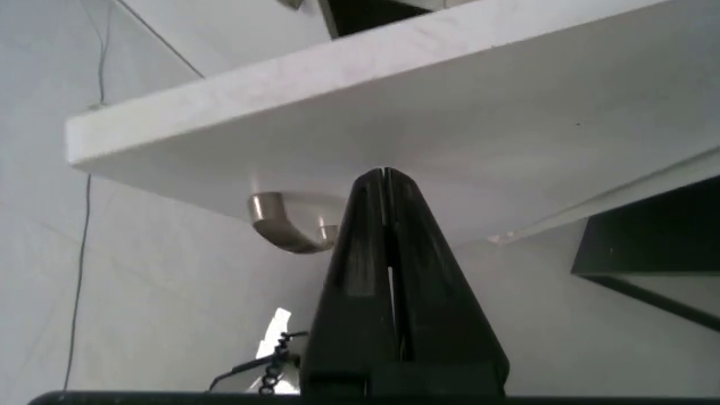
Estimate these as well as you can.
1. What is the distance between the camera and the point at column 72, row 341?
106.2cm
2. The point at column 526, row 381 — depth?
85.3cm
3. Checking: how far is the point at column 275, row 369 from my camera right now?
93.5cm
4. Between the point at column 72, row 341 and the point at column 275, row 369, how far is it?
63.2cm
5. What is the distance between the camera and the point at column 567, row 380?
84.0cm
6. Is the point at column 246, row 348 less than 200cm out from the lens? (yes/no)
Yes
